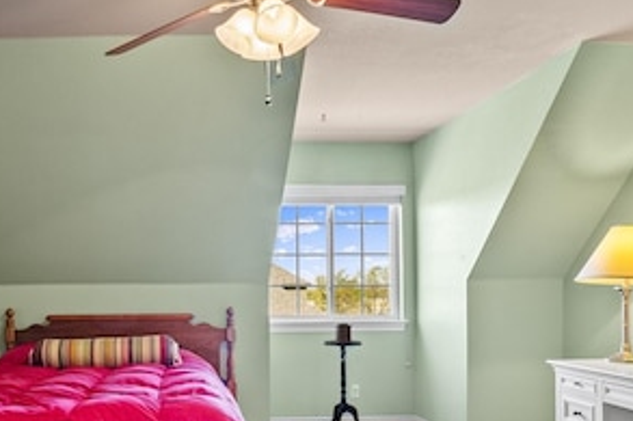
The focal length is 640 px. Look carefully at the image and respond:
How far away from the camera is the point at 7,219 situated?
12.0 ft

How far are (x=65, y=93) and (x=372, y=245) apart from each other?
2950 millimetres

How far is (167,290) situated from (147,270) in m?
0.20

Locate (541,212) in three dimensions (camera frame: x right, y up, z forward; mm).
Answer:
(1394, -43, 4349)

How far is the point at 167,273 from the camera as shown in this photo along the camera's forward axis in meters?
4.10

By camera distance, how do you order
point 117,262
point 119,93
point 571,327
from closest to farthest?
point 119,93 → point 117,262 → point 571,327

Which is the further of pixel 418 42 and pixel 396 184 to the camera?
pixel 396 184

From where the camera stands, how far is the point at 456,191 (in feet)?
15.7

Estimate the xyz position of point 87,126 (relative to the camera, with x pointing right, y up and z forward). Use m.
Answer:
(-1.25, 0.45, 3.43)

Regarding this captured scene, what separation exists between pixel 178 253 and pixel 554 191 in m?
2.35

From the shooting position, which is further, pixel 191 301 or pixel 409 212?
pixel 409 212

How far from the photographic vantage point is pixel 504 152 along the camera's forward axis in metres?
4.19

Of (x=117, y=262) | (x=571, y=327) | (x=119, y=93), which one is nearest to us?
(x=119, y=93)

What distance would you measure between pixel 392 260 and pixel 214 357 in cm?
200

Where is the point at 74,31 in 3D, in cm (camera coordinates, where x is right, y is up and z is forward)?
(-115, 83, 303)

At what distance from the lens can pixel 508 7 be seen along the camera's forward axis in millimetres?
3074

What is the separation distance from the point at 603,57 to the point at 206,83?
2.06 meters

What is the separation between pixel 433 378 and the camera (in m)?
5.02

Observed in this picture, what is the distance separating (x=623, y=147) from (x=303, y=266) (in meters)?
2.40

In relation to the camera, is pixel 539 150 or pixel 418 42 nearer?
pixel 418 42

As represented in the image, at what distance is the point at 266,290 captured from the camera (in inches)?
169

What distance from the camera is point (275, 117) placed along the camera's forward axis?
360cm

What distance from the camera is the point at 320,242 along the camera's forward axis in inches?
213
